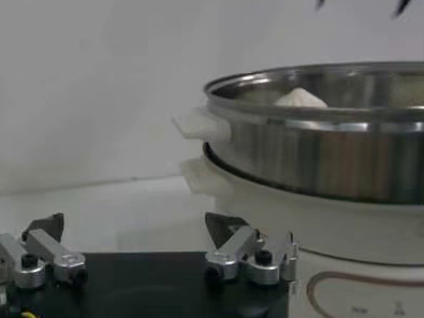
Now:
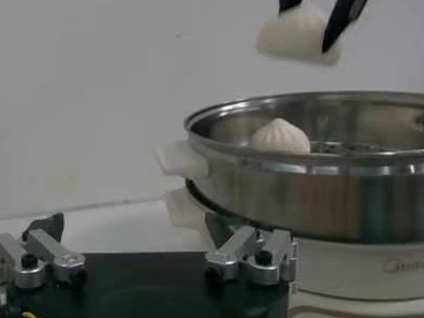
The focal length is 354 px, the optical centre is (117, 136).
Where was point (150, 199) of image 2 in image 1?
[159, 175]
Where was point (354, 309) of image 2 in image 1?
[380, 275]
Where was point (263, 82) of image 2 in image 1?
[277, 56]
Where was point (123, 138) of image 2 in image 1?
[133, 112]
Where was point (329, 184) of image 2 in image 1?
[357, 141]
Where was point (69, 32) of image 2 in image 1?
[78, 1]
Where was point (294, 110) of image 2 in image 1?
[316, 81]
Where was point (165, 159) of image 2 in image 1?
[184, 123]
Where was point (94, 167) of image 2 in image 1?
[103, 141]
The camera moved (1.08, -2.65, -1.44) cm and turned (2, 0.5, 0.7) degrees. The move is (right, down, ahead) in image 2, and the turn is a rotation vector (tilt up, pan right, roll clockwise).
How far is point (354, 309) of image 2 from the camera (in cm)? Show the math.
Match in image 1: (380, 275)
Lens distortion: too large to triangulate
Depth: about 28.6 cm
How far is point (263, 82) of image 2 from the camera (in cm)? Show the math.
Match in image 1: (277, 56)
Lens distortion: small
With the camera's turn undone = (277, 56) rotated by (-2, -0.5, -0.7) degrees = (271, 67)
Disparity in y = 67 - 82 = -15 px
Pixels from centre = 67 - 136 = -69 px
Depth = (focal length * move down - pixels from centre * move ahead) / disparity = (354 * (-2.65) - (-69) * (-1.44)) / (-15) = (-938.1 - 99.36) / (-15) = -1037.46 / (-15) = 69.2 cm
